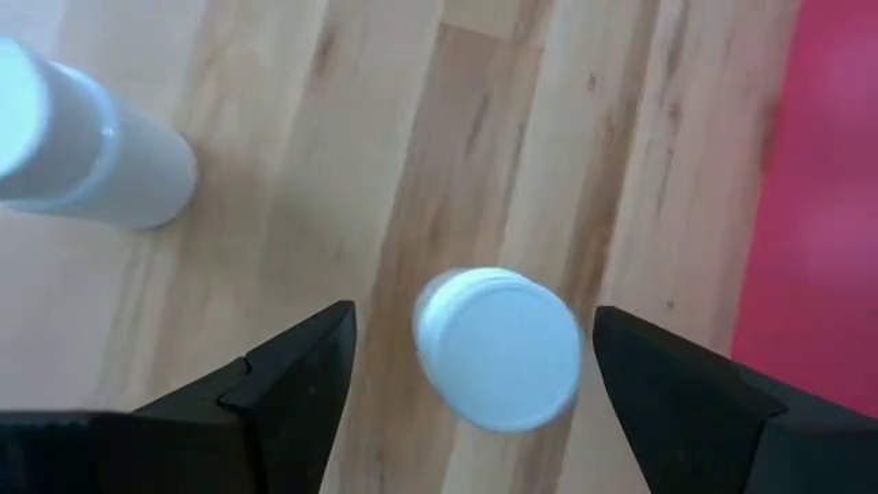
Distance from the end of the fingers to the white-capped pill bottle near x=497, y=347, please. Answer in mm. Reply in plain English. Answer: Distance from the claw tips to the white-capped pill bottle near x=497, y=347 is estimated at 10 mm.
